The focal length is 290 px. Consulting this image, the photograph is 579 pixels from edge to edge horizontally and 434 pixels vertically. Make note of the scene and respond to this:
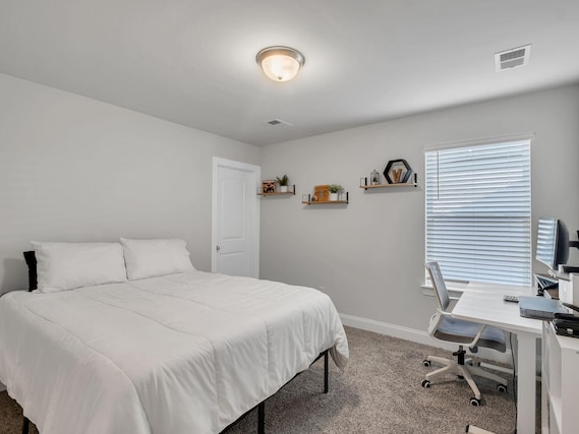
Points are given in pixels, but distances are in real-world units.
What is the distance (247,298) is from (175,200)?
6.71 feet

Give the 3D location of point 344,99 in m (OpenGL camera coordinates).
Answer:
(0.55, 1.16, -2.83)

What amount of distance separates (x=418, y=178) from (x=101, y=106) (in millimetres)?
3442

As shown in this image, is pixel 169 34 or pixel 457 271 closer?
pixel 169 34

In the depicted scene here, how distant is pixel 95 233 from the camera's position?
9.64ft

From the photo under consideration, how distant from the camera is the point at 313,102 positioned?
115 inches

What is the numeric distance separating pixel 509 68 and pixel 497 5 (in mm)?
857

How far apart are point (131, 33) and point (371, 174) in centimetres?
268

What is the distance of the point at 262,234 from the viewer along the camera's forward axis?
4700 mm

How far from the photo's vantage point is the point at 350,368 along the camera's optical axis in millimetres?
2659

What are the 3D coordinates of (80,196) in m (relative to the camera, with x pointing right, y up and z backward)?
(-2.00, 0.20, -2.86)

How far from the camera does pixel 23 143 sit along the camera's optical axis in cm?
253

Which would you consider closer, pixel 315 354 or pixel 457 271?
pixel 315 354

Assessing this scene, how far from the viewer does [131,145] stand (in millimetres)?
3232

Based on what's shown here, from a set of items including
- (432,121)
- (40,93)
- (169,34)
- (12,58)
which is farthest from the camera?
(432,121)

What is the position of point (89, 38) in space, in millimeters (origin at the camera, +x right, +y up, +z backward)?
(-1316, 1179, -1951)

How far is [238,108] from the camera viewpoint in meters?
3.11

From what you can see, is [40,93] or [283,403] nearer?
[283,403]

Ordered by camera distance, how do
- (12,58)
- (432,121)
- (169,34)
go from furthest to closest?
(432,121) → (12,58) → (169,34)

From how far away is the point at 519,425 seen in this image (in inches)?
66.0

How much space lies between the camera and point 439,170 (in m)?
3.14

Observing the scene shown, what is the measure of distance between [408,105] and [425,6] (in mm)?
1457

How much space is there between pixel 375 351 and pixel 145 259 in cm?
252
